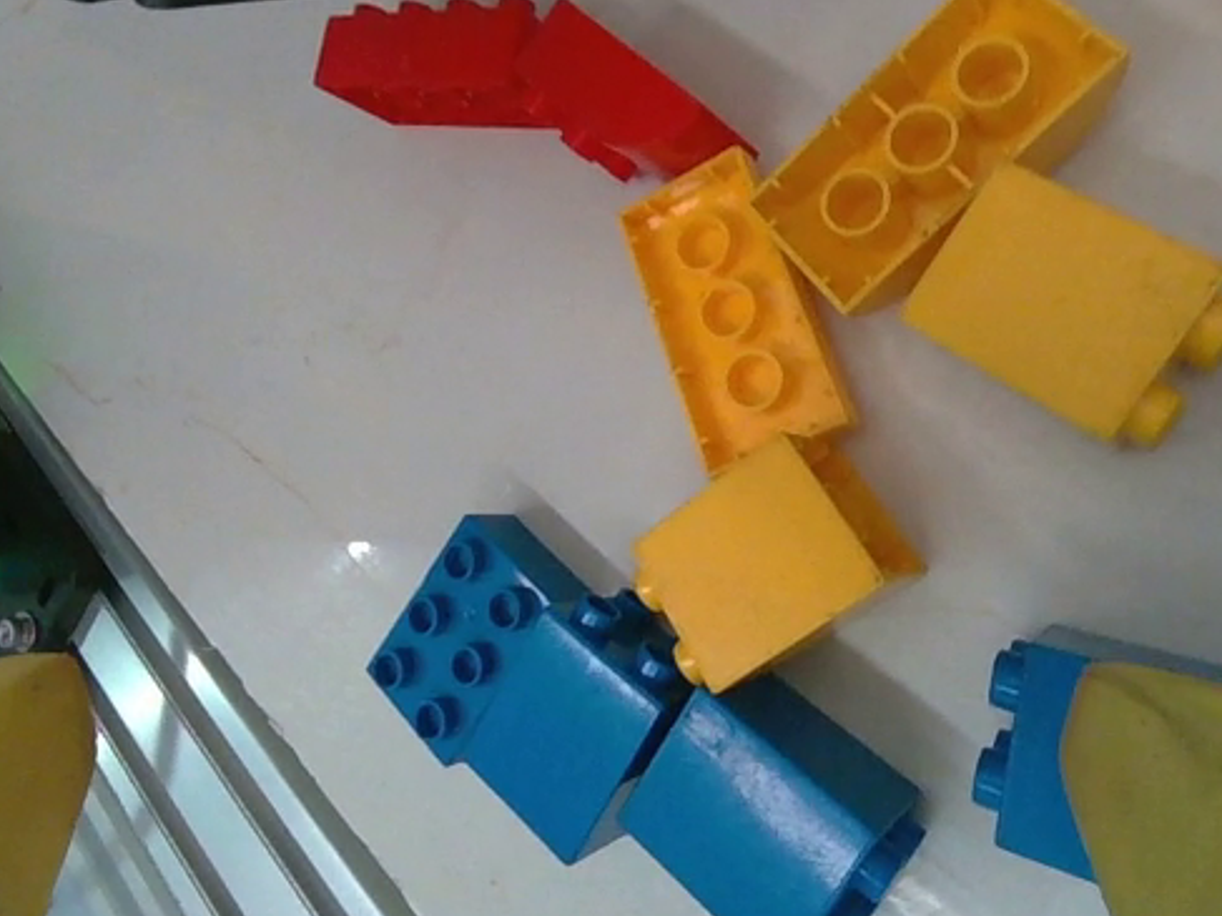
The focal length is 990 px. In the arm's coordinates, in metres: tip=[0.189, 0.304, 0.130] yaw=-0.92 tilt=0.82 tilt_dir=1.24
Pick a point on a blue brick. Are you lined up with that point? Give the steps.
Blue brick: at (761, 806)
Going straight down, the gripper lands at: (875, 627)
Gap right in the picture ~ -0.015 m
Gap up in the picture ~ -0.029 m
Picture right, in the arm's axes = (cos(yaw), sin(yaw)) = (cos(-0.92), sin(-0.92)) = (0.606, -0.796)
Picture up, in the arm's axes = (-sin(yaw), cos(yaw)) = (0.796, 0.606)
Move = gap right * picture right + gap up * picture up = -0.015 * (0.606, -0.796) + (-0.029) * (0.796, 0.606) = (-0.032, -0.006) m
New position = tip + move = (0.189, 0.304) + (-0.032, -0.006) = (0.157, 0.298) m
Distance to move = sqrt((-0.032)**2 + (-0.006)**2) = 0.033 m
Lined up (within 0.02 m)? 0.033 >= 0.02, so no
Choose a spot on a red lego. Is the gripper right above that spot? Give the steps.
Red lego: at (422, 66)
Going straight down, the gripper lands at: (875, 627)
Gap right in the picture ~ -0.094 m
Gap up in the picture ~ 0.128 m
Picture right, in the arm's axes = (cos(yaw), sin(yaw)) = (cos(-0.92), sin(-0.92)) = (0.606, -0.796)
Picture up, in the arm's axes = (-sin(yaw), cos(yaw)) = (0.796, 0.606)
Move = gap right * picture right + gap up * picture up = -0.094 * (0.606, -0.796) + 0.128 * (0.796, 0.606) = (0.045, 0.152) m
New position = tip + move = (0.189, 0.304) + (0.045, 0.152) = (0.234, 0.456) m
Distance to move = sqrt(0.045**2 + 0.152**2) = 0.159 m
Lined up (within 0.02 m)? 0.159 >= 0.02, so no
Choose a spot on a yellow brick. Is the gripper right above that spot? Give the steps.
Yellow brick: at (1052, 292)
Going straight down, the gripper lands at: (875, 627)
Gap right in the picture ~ 0.037 m
Gap up in the picture ~ 0.056 m
Picture right, in the arm's axes = (cos(yaw), sin(yaw)) = (cos(-0.92), sin(-0.92)) = (0.606, -0.796)
Picture up, in the arm's axes = (-sin(yaw), cos(yaw)) = (0.796, 0.606)
Move = gap right * picture right + gap up * picture up = 0.037 * (0.606, -0.796) + 0.056 * (0.796, 0.606) = (0.067, 0.004) m
New position = tip + move = (0.189, 0.304) + (0.067, 0.004) = (0.256, 0.308) m
Distance to move = sqrt(0.067**2 + 0.004**2) = 0.067 m
Lined up (within 0.02 m)? 0.067 >= 0.02, so no
